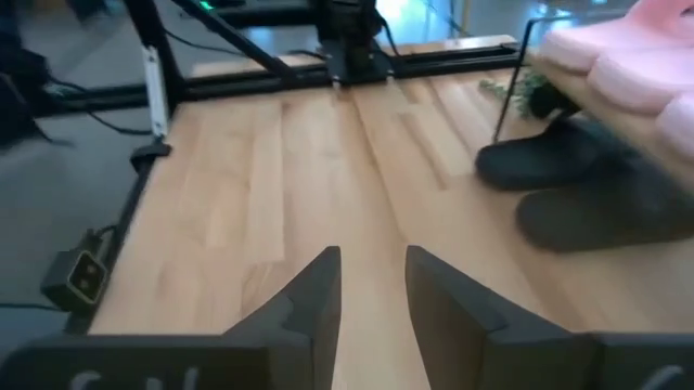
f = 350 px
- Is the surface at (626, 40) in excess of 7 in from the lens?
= yes
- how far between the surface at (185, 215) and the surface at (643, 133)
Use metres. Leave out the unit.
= 0.500
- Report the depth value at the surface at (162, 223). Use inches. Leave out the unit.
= 17.9
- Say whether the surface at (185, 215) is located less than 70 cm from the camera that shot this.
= yes
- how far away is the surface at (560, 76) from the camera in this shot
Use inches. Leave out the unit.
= 14.8
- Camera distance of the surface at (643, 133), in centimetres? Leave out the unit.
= 29.0
